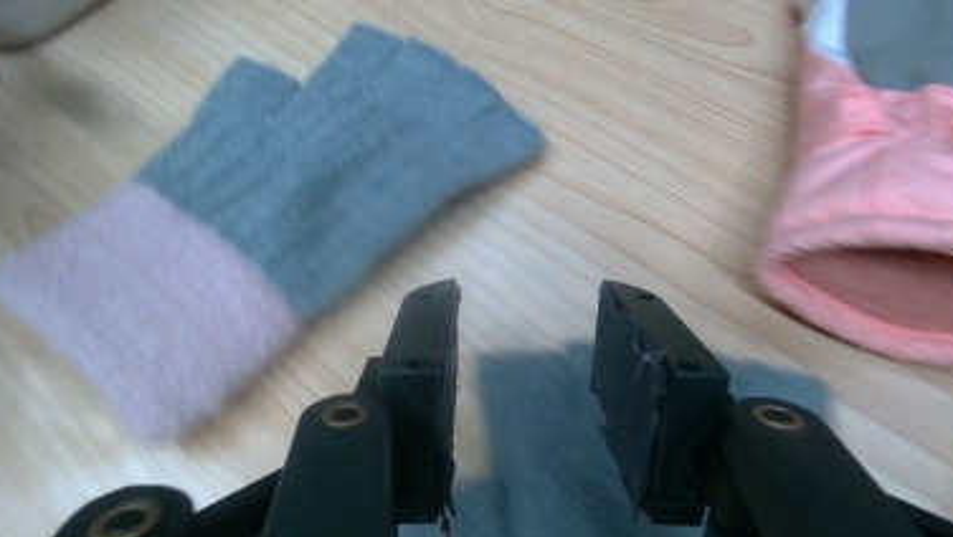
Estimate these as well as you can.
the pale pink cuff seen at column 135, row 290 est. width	50 mm
